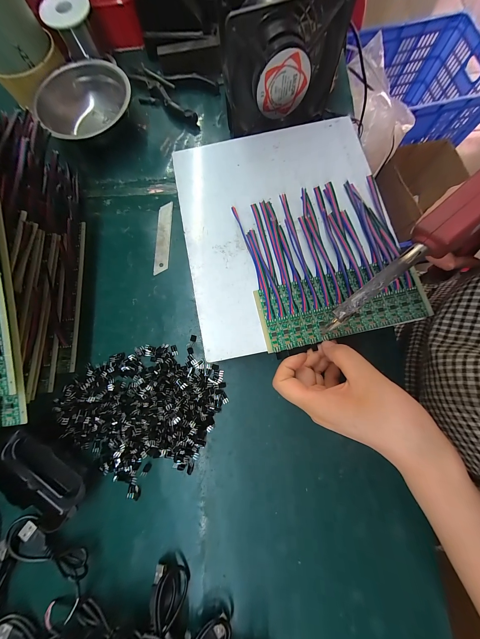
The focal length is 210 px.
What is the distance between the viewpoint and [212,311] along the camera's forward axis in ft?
0.73

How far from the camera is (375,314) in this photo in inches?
8.37

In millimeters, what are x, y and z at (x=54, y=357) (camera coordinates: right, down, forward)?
(-216, 45, 249)

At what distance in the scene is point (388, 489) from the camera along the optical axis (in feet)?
0.67

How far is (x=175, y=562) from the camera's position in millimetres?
205

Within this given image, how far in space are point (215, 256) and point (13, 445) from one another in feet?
0.96

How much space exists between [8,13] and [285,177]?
14.33 inches

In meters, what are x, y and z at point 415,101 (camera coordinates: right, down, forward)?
(0.873, -1.090, 1.066)

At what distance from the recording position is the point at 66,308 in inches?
10.29

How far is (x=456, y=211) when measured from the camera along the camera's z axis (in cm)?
14.9

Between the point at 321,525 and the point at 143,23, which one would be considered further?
the point at 143,23

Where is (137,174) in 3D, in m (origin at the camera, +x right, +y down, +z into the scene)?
(-0.143, -0.202, 0.297)

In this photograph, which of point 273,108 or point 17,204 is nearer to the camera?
point 17,204

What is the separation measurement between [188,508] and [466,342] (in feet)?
0.98

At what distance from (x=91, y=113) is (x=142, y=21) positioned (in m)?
0.14

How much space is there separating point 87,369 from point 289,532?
0.27 metres

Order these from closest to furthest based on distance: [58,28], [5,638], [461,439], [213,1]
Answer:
1. [461,439]
2. [5,638]
3. [58,28]
4. [213,1]

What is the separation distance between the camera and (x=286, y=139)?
0.26 m

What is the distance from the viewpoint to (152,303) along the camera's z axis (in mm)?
261

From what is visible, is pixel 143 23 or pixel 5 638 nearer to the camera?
pixel 5 638

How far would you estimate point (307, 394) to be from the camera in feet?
0.57

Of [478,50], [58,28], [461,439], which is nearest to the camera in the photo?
[461,439]

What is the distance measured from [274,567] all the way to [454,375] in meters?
0.24
